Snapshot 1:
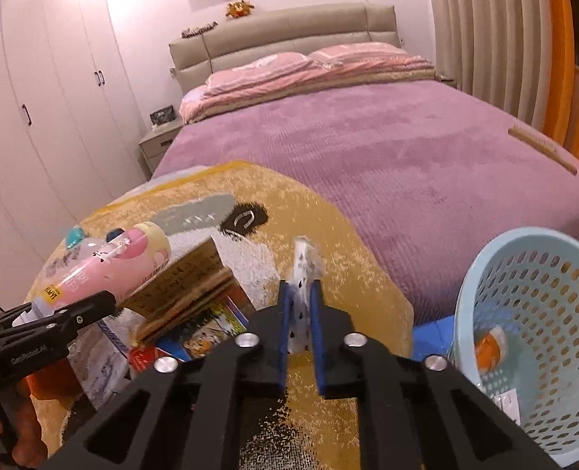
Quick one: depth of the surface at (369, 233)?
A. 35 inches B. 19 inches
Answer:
B
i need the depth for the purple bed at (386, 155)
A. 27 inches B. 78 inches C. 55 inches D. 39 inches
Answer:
A
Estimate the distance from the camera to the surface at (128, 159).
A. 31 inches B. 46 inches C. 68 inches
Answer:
C
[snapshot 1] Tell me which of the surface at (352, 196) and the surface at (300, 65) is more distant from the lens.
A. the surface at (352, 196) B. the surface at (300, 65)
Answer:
B
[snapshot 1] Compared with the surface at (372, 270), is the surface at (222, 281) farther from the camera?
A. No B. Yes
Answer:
A
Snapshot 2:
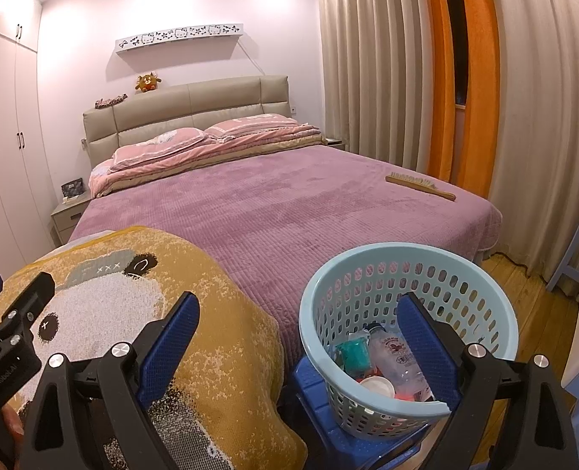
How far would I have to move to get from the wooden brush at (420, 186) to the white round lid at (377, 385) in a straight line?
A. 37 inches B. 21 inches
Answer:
A
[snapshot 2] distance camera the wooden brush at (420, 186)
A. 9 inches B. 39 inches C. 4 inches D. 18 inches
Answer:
B
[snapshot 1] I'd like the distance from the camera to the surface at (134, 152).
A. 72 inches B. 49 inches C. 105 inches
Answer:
A
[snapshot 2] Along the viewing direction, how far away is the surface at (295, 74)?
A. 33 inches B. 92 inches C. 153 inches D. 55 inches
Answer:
B
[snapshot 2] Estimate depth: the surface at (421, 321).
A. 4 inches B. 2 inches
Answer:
A
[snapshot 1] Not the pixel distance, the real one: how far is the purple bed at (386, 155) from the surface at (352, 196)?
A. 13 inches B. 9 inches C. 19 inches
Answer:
B
